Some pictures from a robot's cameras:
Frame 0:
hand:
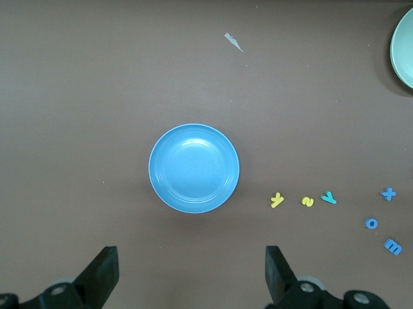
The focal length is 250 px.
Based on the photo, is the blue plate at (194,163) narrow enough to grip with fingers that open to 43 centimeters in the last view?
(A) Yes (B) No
A
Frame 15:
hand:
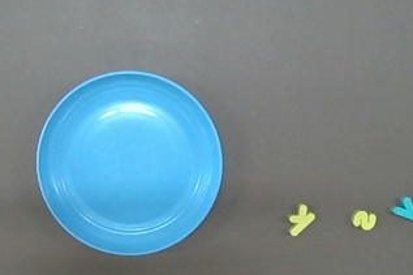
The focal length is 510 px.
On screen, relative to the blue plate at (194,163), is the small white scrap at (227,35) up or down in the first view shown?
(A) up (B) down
A
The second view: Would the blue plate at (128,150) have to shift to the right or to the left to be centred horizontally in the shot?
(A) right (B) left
A
